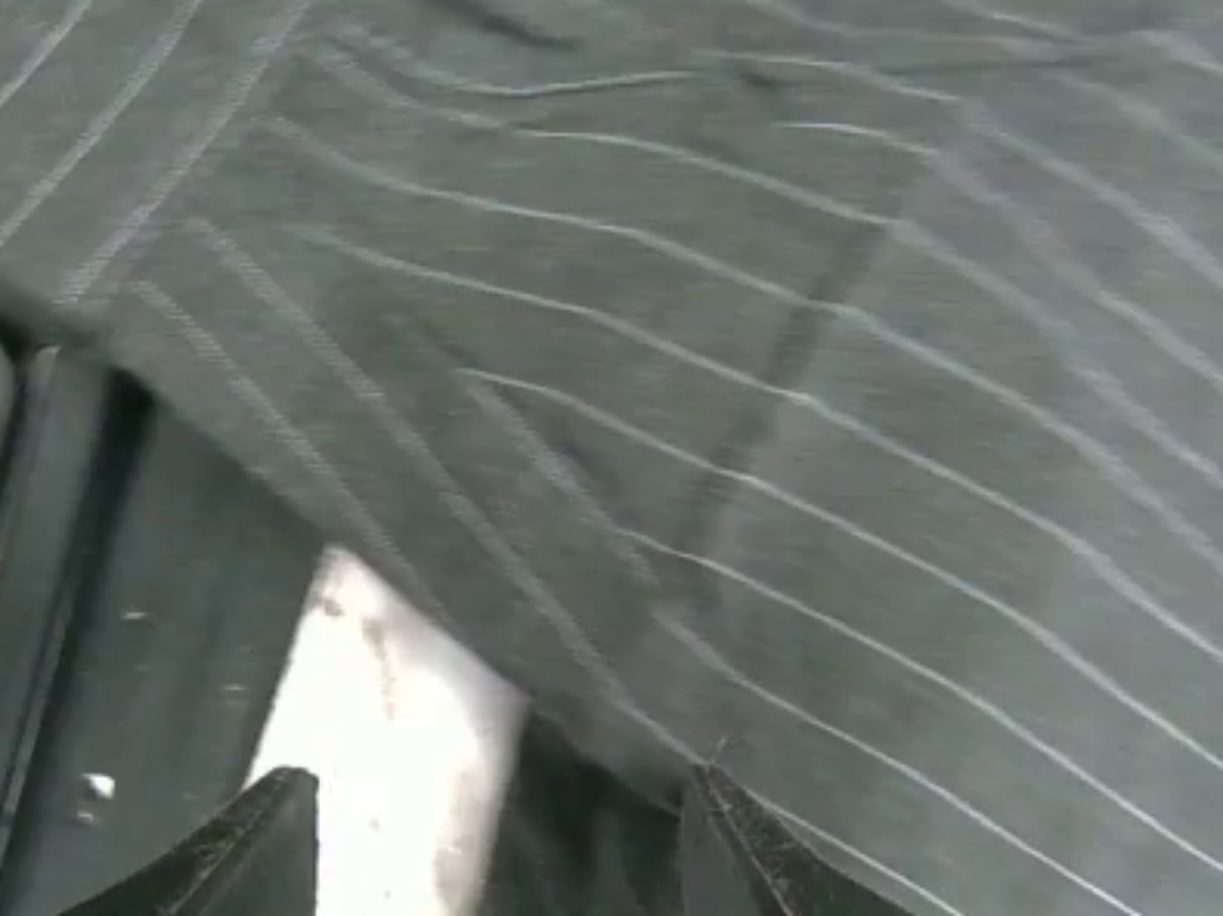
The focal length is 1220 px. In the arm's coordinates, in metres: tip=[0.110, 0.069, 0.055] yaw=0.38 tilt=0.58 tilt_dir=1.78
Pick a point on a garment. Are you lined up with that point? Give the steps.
Garment: pixel (911, 341)
Where the gripper would land: (472, 673)
Error right in the image ≈ 0.063 m
Error up in the image ≈ 0.051 m
Image right, in the arm's axes = (cos(yaw), sin(yaw)) = (cos(0.38), sin(0.38)) = (0.929, 0.371)
Image up, in the arm's axes = (-sin(yaw), cos(yaw)) = (-0.371, 0.929)
Move = error right × image right + error up × image up = 0.063 × (0.929, 0.371) + 0.051 × (-0.371, 0.929) = (0.040, 0.071) m
Target = tip + move = (0.110, 0.069) + (0.040, 0.071) = (0.150, 0.140) m
Length of the move = √(0.040² + 0.071²) = 0.081 m
Lined up (within 0.02 m)? 0.081 ≥ 0.02, so no
